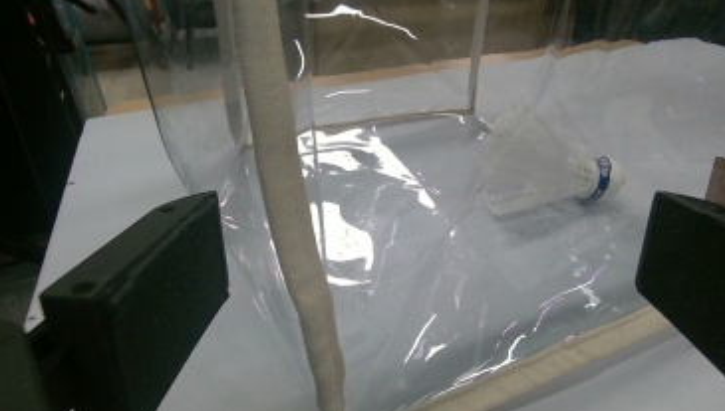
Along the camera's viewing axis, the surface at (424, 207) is 10.3 inches out.
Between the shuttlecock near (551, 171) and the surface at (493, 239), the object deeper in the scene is the shuttlecock near (551, 171).
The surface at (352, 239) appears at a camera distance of 9.3 inches.
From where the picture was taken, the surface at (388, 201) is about 10.5 inches away.
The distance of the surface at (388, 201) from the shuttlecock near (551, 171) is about 4.8 inches.
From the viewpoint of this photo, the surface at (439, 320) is 7.3 inches away.
